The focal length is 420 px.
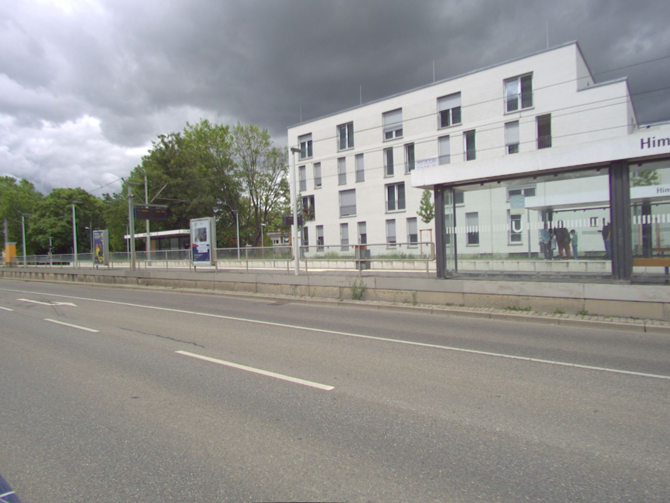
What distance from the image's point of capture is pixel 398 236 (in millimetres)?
35801

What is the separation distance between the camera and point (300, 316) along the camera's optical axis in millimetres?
10507

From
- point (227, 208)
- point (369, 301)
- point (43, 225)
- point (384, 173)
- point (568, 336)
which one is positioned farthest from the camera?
point (43, 225)

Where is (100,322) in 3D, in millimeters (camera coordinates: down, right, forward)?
(1774, -6058, 10373)

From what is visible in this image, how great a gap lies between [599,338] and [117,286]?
20.2m

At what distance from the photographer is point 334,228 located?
3966cm

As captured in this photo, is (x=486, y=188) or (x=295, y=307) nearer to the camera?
(x=486, y=188)

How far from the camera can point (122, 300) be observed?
52.9 ft

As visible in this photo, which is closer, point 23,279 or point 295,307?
point 295,307

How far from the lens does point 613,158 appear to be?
8198 mm

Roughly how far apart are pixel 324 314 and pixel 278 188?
4889 centimetres

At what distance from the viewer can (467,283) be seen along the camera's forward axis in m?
10.5

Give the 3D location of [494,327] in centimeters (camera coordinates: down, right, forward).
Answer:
(148, 318, 866)

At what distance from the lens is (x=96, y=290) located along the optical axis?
68.2 ft

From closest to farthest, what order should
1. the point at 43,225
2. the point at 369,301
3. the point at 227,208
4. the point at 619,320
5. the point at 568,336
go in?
1. the point at 568,336
2. the point at 619,320
3. the point at 369,301
4. the point at 227,208
5. the point at 43,225

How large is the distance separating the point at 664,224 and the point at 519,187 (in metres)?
3.85

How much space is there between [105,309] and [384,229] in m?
26.5

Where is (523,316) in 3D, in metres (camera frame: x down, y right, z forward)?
(1.32, 3.92, 9.08)

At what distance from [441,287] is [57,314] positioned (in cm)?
1134

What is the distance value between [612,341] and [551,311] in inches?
63.0

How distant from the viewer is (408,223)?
35.5 metres

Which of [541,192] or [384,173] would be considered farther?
[384,173]

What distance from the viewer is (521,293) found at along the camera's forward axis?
9297mm
